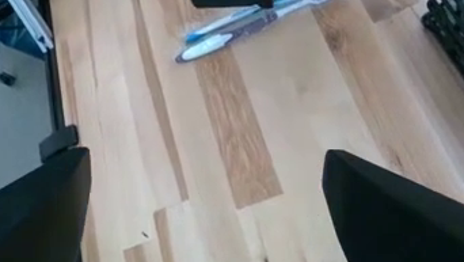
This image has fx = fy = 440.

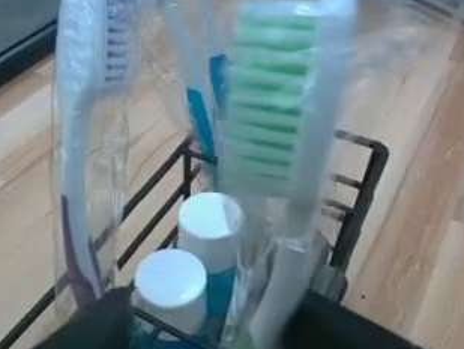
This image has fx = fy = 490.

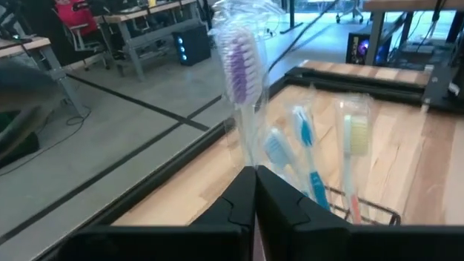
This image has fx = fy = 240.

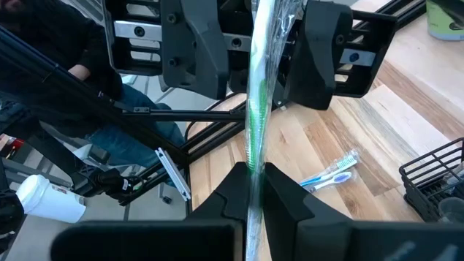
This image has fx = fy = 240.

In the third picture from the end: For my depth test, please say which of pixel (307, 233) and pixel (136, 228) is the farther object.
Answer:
pixel (136, 228)
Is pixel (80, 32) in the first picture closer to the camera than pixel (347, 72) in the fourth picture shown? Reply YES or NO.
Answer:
NO
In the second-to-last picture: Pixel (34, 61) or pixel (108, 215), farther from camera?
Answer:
pixel (34, 61)
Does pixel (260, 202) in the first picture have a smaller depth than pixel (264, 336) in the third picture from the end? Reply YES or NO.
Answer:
NO
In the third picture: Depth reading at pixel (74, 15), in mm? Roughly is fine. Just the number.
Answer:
3251
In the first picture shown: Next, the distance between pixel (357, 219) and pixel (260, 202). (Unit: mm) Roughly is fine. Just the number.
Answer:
319
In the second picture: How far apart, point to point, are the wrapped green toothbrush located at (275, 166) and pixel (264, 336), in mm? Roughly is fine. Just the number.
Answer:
34
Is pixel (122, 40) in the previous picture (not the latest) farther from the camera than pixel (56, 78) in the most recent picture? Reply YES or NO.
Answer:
YES
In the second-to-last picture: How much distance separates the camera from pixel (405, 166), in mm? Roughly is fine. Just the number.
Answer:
358
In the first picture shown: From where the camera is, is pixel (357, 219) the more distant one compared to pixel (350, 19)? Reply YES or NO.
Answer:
NO
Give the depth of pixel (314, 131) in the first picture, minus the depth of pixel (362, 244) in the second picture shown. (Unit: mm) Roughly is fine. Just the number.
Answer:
115
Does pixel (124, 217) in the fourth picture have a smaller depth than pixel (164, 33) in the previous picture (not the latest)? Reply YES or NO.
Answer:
YES
